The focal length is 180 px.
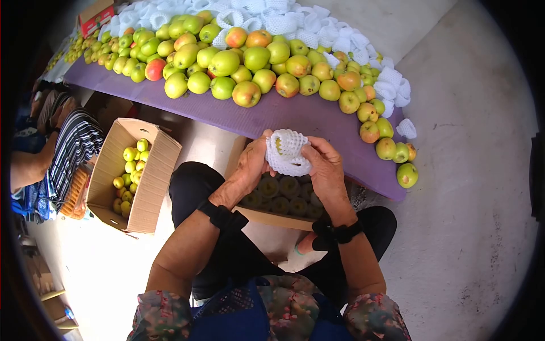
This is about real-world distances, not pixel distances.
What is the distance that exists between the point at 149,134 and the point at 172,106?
15.17 inches

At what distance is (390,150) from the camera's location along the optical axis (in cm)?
42.5

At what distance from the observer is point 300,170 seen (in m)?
0.270

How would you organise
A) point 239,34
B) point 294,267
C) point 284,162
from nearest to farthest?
point 284,162 < point 239,34 < point 294,267

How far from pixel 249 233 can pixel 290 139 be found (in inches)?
22.29

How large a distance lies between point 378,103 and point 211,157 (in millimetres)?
737

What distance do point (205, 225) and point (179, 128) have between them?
74.9cm

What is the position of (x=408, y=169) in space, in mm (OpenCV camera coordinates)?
(402, -20, 428)

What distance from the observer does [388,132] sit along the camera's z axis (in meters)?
0.441

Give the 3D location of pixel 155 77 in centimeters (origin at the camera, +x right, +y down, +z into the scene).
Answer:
(-34.6, -27.8, 34.3)

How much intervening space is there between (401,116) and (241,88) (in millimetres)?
667

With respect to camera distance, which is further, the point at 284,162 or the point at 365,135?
the point at 365,135

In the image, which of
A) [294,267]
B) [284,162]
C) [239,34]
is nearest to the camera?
[284,162]

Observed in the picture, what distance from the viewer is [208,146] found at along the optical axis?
803 millimetres

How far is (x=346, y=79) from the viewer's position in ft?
1.287

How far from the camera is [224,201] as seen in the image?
279mm

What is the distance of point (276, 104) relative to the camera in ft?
1.410

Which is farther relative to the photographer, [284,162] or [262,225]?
[262,225]

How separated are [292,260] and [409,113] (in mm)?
851

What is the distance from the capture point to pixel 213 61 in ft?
1.000

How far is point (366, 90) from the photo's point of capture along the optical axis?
0.479 m

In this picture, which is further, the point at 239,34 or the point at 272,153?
the point at 239,34

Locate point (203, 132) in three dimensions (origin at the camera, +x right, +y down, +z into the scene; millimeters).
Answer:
(-383, -225, 825)
